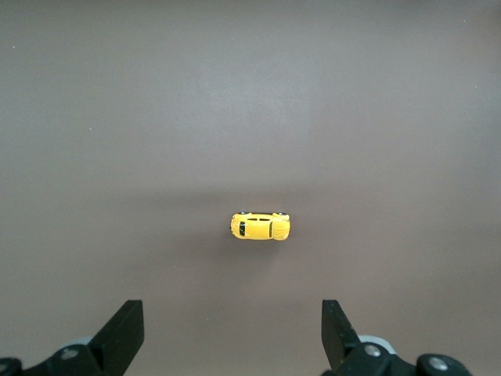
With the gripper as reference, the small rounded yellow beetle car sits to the right.
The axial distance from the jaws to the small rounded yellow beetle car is 360 mm.
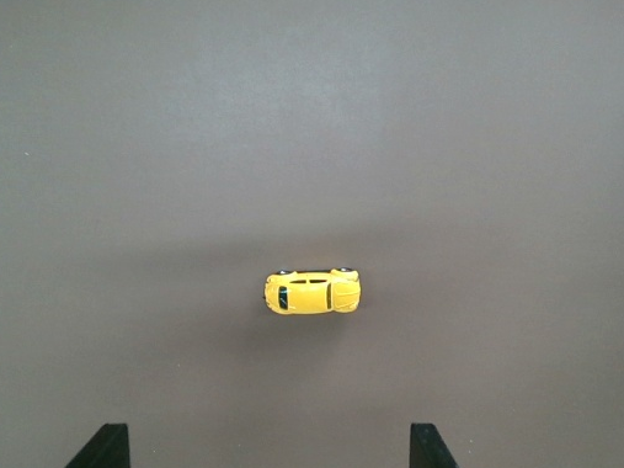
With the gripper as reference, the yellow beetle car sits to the right.
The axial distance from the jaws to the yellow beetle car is 347 mm.
